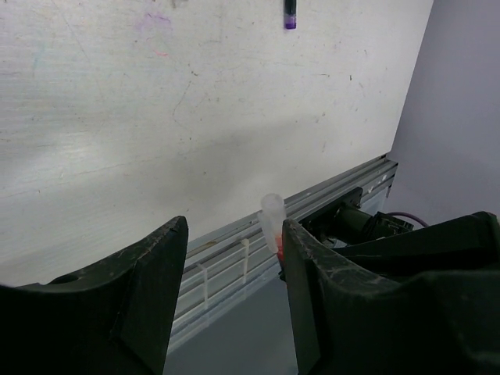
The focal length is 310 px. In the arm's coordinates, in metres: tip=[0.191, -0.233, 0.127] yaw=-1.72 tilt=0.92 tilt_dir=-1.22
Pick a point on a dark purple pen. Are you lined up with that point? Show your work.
Dark purple pen: pixel (289, 21)
Spot straight below the gripper: (116, 164)
Offset right in the picture ≈ 0.185 m
Offset up in the picture ≈ 0.090 m
Picture right, in the arm's axes = (cos(yaw), sin(yaw)) = (cos(-1.72), sin(-1.72)) = (-0.149, -0.989)
Picture up, in the arm's axes = (-sin(yaw), cos(yaw)) = (0.989, -0.149)
Move = offset right × picture right + offset up × picture up = 0.185 × (-0.149, -0.989) + 0.090 × (0.989, -0.149) = (0.061, -0.196) m
New position = tip + move = (0.191, -0.233) + (0.061, -0.196) = (0.252, -0.429) m
Distance to move = √(0.061² + (-0.196)²) = 0.205 m
Lined up (within 0.02 m)? 0.205 ≥ 0.02, so no
